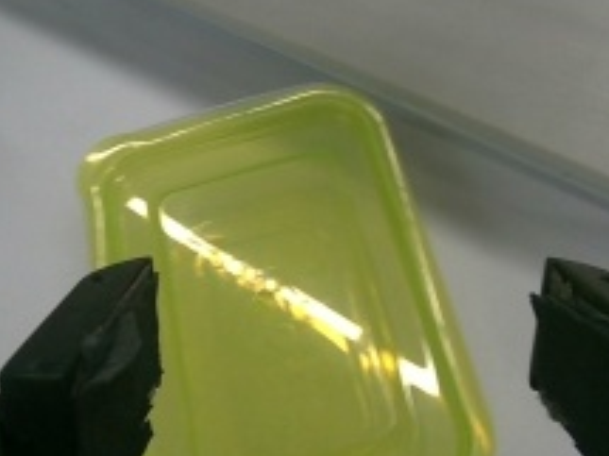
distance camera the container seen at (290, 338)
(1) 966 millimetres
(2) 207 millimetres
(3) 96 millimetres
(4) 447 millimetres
2
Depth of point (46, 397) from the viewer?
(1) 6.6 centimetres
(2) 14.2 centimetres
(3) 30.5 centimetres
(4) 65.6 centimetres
1
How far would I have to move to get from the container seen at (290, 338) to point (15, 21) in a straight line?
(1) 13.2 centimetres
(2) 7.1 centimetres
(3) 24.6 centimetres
3
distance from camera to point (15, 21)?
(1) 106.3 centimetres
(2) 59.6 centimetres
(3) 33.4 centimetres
3
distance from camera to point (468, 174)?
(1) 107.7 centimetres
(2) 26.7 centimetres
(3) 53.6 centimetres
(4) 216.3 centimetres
2
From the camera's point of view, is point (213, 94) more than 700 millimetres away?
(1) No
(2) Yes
1
